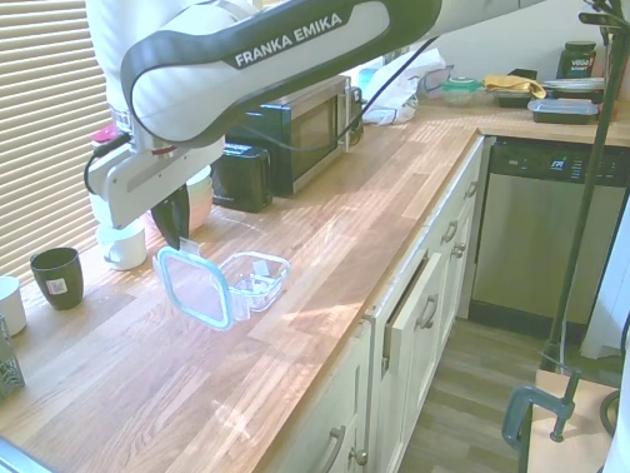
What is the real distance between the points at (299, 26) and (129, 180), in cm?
27.8
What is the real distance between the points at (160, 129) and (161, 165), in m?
0.18
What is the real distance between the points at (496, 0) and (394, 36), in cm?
8.0
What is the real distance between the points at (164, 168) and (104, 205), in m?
0.09
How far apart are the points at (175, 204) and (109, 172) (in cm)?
13.5
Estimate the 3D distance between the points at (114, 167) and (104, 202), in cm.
4.1
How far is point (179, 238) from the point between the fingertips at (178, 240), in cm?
2.0
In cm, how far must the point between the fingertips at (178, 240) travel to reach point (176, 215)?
5.3
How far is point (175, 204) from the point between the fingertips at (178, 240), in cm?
6.6
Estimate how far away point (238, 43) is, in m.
0.36
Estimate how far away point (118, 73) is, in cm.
48.5
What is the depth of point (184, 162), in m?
0.60
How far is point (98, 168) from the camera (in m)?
0.52
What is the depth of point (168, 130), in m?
0.40
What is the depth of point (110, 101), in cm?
51.9
